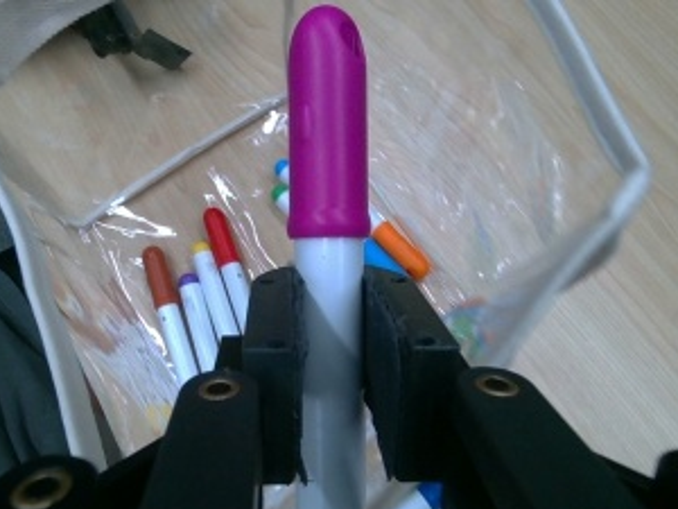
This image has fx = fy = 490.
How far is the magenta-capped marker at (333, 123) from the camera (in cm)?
10.8
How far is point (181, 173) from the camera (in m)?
0.378
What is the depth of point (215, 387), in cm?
7.2
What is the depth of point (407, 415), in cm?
7.5
